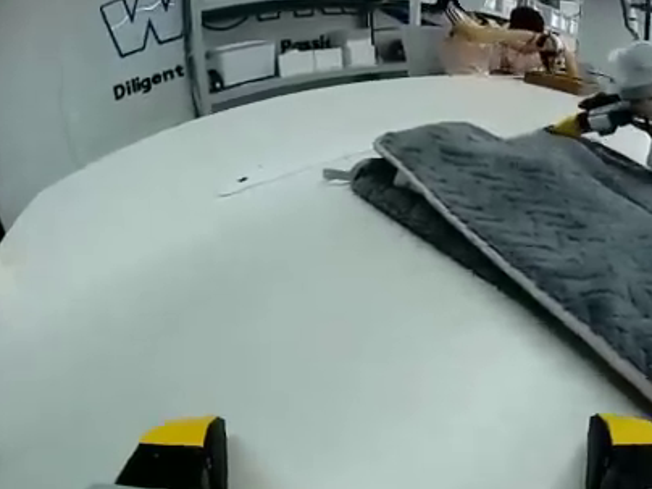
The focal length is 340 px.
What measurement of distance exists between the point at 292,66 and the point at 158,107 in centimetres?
100.2

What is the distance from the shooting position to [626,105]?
283 mm

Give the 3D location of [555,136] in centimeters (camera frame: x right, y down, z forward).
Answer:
(31.5, -16.4, 38.7)

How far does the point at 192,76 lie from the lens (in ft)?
6.92

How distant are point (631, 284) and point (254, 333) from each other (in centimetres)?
20.6

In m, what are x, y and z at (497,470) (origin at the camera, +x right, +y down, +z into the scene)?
(0.058, 0.083, 0.092)

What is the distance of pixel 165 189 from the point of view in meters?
0.39

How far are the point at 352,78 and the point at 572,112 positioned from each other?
2.38 meters

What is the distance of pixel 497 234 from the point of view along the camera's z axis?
0.18 metres

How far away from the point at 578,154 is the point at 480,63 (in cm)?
126.4

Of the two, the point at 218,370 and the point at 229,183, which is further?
the point at 229,183

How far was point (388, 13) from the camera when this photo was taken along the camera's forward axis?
255.0 centimetres

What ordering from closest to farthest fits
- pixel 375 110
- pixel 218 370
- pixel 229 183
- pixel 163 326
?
pixel 218 370 < pixel 163 326 < pixel 229 183 < pixel 375 110

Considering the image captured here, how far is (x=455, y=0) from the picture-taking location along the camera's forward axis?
124.4 cm

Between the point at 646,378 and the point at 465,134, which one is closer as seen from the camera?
the point at 646,378

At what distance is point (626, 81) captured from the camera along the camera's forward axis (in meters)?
0.26

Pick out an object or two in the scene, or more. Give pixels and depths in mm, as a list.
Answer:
- white table [284,352]: 160 mm

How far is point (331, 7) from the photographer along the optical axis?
7.727 feet
